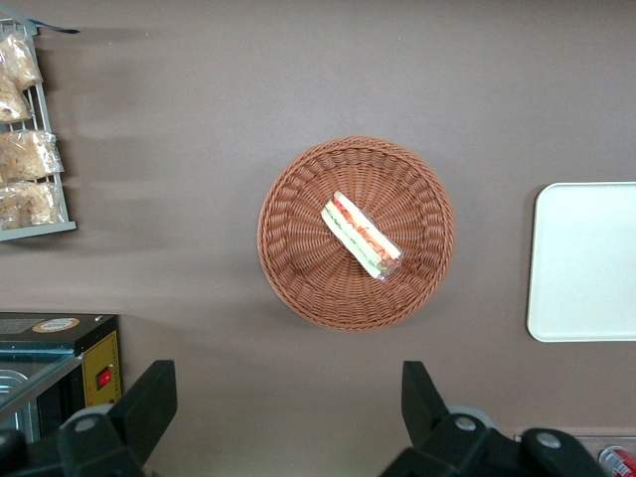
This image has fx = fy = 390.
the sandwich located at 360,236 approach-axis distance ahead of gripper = 15.2 inches
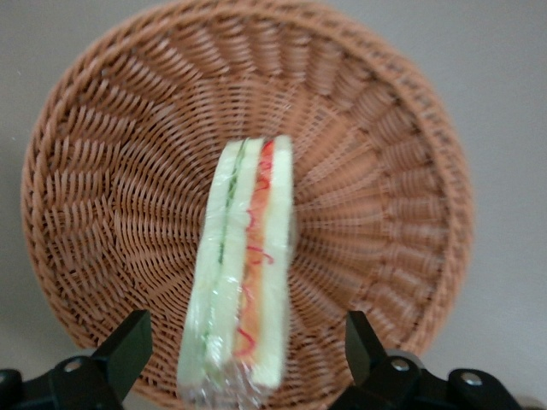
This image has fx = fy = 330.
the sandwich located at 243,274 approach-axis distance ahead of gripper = 0.6 inches
